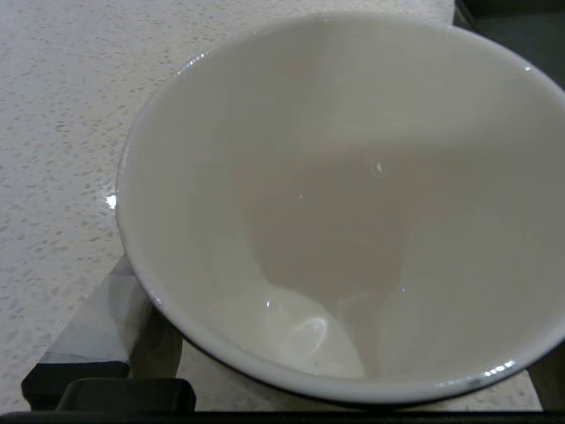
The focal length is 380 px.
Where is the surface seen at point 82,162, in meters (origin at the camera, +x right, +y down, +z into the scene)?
(-0.100, -0.025, 0.199)

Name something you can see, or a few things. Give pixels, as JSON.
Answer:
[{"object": "mug", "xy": [364, 201]}]

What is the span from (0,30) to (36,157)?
0.130 meters

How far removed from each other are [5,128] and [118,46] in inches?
3.24

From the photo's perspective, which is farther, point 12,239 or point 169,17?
point 169,17

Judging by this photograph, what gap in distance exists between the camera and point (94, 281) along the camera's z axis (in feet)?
0.534

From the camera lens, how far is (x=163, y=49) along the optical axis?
0.244 meters

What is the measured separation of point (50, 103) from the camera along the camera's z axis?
0.225 metres

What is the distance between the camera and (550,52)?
21.2 centimetres

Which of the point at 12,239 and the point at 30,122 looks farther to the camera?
the point at 30,122

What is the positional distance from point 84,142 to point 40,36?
111 mm

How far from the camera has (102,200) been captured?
18.5cm

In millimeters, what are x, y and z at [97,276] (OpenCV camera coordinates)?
(-77, 27, 164)

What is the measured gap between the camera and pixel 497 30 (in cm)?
22.4

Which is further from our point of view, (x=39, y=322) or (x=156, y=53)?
(x=156, y=53)

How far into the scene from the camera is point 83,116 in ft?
0.711

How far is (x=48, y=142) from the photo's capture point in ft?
0.683

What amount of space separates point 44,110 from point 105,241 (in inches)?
4.00
